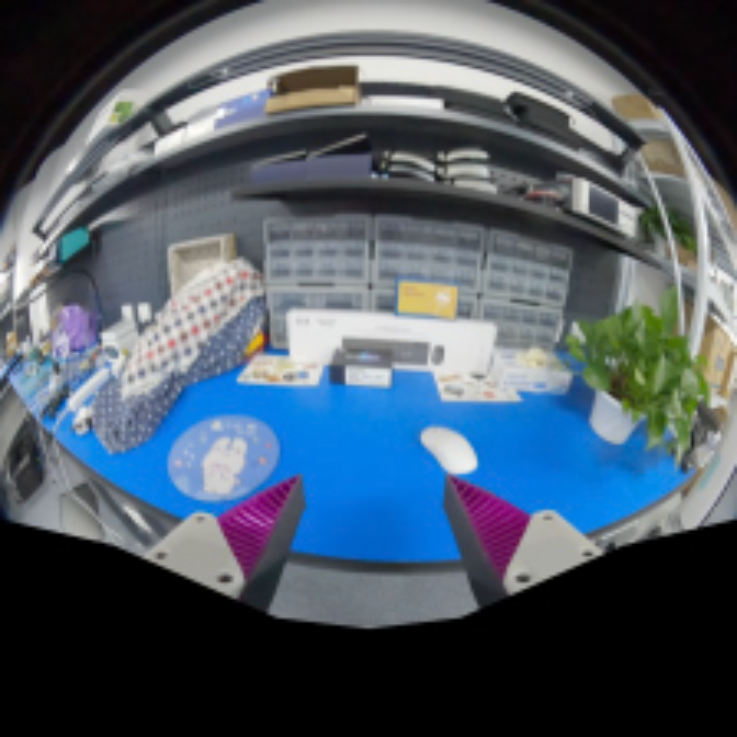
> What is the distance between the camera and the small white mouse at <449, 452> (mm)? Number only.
440
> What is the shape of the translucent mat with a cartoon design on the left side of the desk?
Round
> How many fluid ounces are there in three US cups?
There are 24 US fluid ounces in three US cups.
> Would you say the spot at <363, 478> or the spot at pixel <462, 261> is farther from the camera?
spot at pixel <462, 261>
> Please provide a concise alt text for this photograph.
A fisheye view of a cluttered workstation with a blue desktop, shelves and a two-fingered gripper in the foreground.
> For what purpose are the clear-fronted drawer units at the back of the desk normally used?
They are normally used to store and organise small items.
